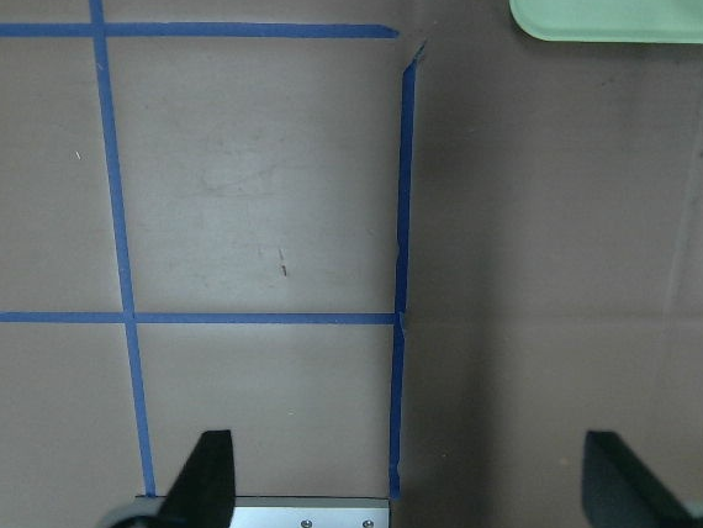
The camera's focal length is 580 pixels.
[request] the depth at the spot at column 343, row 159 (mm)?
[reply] Along the camera's viewing axis, the spot at column 343, row 159 is 475 millimeters out.
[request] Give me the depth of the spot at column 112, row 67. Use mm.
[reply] The spot at column 112, row 67 sits 451 millimeters from the camera.
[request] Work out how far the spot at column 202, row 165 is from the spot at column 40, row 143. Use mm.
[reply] A straight line from the spot at column 202, row 165 to the spot at column 40, row 143 would be 132 millimeters long.
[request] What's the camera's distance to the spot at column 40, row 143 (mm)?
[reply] The z-distance from the camera to the spot at column 40, row 143 is 469 millimeters.
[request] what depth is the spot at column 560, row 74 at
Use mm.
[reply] The spot at column 560, row 74 sits 455 millimeters from the camera.
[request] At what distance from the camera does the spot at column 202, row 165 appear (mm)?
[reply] The spot at column 202, row 165 is at a depth of 475 millimeters.
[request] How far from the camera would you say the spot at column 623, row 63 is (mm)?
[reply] The range from the camera to the spot at column 623, row 63 is 453 millimeters.
